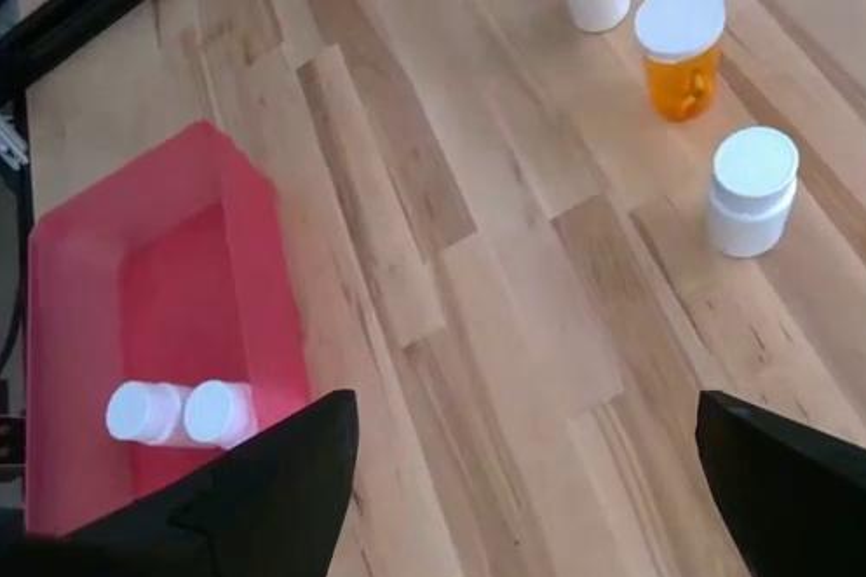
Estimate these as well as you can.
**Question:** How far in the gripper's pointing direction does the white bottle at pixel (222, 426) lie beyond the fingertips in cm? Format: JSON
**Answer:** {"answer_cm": 17.8}

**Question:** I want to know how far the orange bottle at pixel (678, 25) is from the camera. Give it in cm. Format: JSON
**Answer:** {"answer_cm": 29.1}

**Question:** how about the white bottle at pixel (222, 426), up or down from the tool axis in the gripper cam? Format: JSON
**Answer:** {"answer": "down"}

